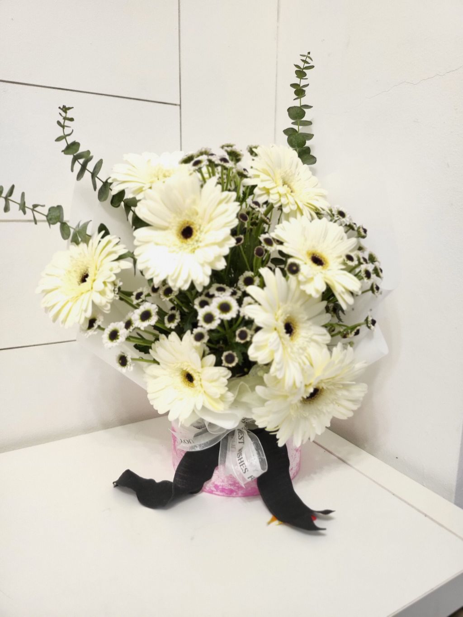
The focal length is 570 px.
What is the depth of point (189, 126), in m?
0.70
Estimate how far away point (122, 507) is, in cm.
56.7
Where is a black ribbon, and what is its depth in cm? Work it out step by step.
Location: (204, 472)
Edges: (113, 483), (331, 511)
Size in pixels = sqrt((331 - 113)**2 + (511 - 483)**2) = 220 px
True size ~ 21.9 cm
Distance = focal length * true size / size in pixels = 570 * 21.9 / 220 = 56.7 cm
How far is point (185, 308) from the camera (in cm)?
52.1
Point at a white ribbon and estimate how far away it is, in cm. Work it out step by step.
Location: (231, 450)
Edges: (175, 426), (266, 465)
Size in pixels = sqrt((266 - 175)**2 + (465 - 426)**2) = 99 px
True size ~ 9.8 cm
Distance = focal length * true size / size in pixels = 570 * 9.8 / 99 = 56.4 cm
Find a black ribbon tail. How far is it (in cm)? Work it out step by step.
Location: (181, 482)
Edges: (114, 485), (218, 461)
Size in pixels = sqrt((218 - 114)**2 + (485 - 461)**2) = 107 px
True size ~ 10.7 cm
Distance = focal length * true size / size in pixels = 570 * 10.7 / 107 = 57.0 cm
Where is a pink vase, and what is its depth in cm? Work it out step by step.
Location: (231, 481)
Edges: (174, 468), (297, 471)
Size in pixels = sqrt((297 - 174)**2 + (471 - 468)**2) = 123 px
True size ~ 12.6 cm
Distance = focal length * true size / size in pixels = 570 * 12.6 / 123 = 58.4 cm
